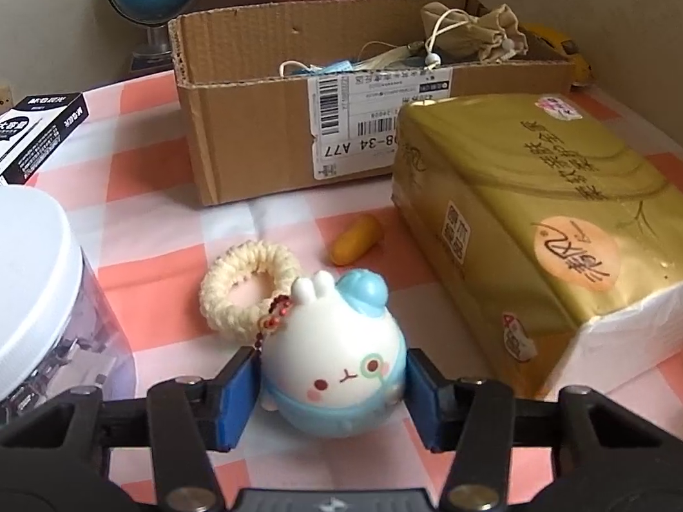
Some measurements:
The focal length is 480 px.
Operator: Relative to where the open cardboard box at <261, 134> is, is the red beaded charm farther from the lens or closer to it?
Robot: Closer
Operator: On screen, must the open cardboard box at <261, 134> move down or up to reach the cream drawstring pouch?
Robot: Up
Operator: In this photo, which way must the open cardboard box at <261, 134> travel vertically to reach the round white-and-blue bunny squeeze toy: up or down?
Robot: Down
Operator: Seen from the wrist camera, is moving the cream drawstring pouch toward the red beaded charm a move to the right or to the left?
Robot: Left
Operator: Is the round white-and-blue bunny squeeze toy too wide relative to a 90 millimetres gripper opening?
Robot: No
